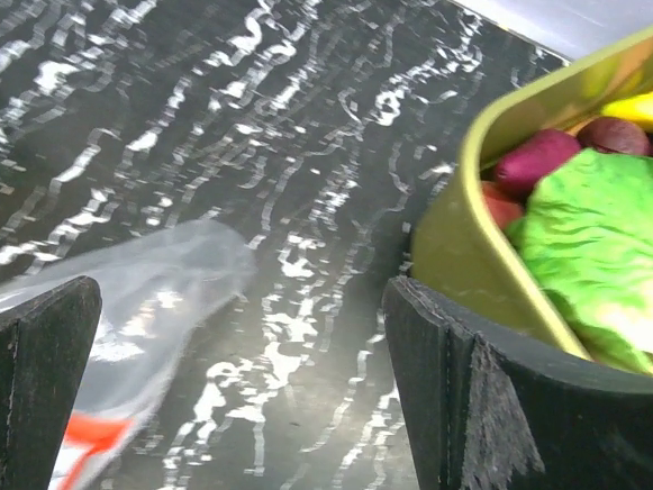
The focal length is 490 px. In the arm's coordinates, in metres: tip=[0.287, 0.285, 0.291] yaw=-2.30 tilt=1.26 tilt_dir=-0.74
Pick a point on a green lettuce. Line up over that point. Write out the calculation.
Green lettuce: pixel (625, 242)
Spot straight below the gripper: (235, 375)
Offset right in the picture ~ 0.221 m
Offset up in the picture ~ 0.055 m
Picture right, in the arm's axes = (cos(yaw), sin(yaw)) = (cos(-2.30), sin(-2.30)) = (-0.666, -0.746)
Picture up, in the arm's axes = (-sin(yaw), cos(yaw)) = (0.746, -0.666)
Move = offset right * picture right + offset up * picture up = 0.221 * (-0.666, -0.746) + 0.055 * (0.746, -0.666) = (-0.106, -0.201) m
Target = tip + move = (0.287, 0.285) + (-0.106, -0.201) = (0.181, 0.084) m
Length of the move = sqrt((-0.106)**2 + (-0.201)**2) = 0.227 m
Lined up before the move (within 0.02 m)? 0.227 >= 0.02, so no
